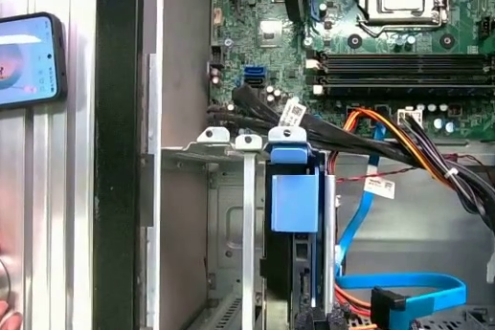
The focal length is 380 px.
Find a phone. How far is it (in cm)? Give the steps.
Pixel: (25, 60)
Edges: (26, 15), (29, 104)
Size in the image = sqrt((29 - 26)**2 + (104 - 15)**2) = 89 px
Actual size ~ 7.8 cm
Distance = focal length * actual size / size in the image = 380 * 7.8 / 89 = 33.3 cm
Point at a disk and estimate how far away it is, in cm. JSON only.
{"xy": [296, 223], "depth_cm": 17.2}
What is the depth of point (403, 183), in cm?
32.5
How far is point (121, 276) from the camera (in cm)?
16.0
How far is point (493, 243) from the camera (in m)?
0.262
